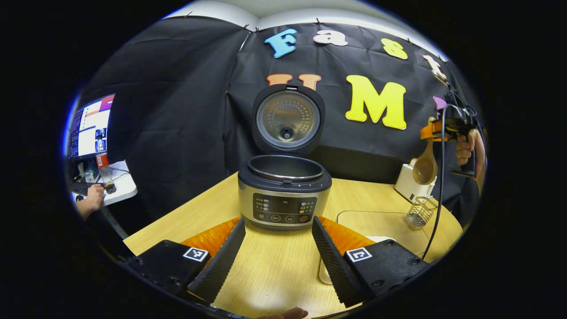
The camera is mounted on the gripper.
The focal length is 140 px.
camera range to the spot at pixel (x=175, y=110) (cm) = 55
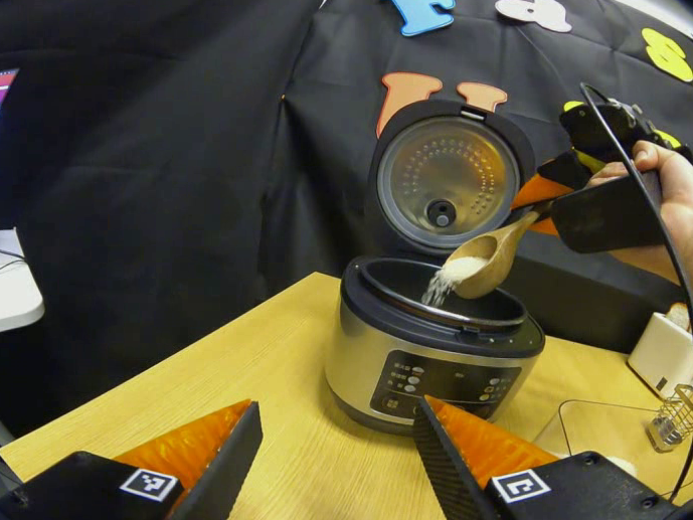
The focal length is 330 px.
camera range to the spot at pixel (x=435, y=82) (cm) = 65
